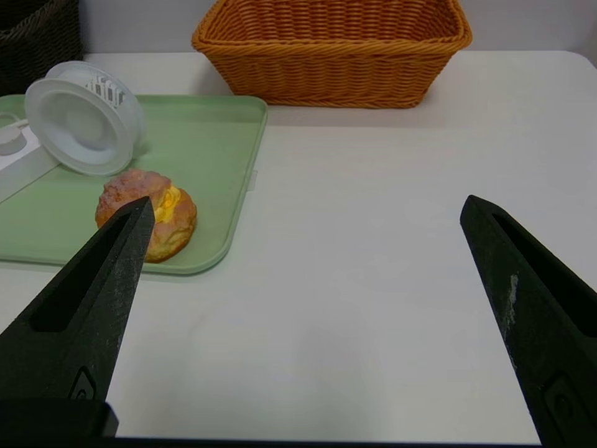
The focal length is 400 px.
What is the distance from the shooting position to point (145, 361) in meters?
0.264

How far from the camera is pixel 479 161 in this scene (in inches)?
15.97

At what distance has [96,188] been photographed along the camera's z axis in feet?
1.269

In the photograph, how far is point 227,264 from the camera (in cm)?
32.1

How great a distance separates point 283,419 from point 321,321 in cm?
7.1

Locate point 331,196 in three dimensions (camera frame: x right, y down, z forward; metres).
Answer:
(0.030, -0.025, 0.375)

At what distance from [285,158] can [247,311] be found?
0.602ft

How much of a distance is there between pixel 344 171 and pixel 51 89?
0.903 feet

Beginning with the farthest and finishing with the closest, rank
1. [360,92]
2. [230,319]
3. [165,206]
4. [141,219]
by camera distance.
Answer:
1. [360,92]
2. [165,206]
3. [230,319]
4. [141,219]

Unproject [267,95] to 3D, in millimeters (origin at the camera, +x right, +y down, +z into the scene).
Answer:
(-38, -154, 482)

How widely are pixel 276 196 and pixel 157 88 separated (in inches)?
11.02

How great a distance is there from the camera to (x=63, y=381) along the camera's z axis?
6.4 cm

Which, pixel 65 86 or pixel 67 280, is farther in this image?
pixel 65 86

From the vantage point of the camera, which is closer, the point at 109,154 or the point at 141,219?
the point at 141,219

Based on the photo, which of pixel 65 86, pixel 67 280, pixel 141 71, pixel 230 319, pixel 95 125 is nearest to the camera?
pixel 67 280

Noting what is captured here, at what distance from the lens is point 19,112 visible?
495 millimetres

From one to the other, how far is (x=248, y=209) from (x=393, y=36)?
350mm

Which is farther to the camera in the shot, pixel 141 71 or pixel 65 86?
pixel 141 71

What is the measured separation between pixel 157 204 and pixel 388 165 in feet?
0.741

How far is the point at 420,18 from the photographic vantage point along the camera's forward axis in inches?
20.72

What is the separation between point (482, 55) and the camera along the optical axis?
56.9 cm

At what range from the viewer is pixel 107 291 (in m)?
0.083

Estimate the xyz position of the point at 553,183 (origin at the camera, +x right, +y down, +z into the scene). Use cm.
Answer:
(23.1, -3.7, 38.1)
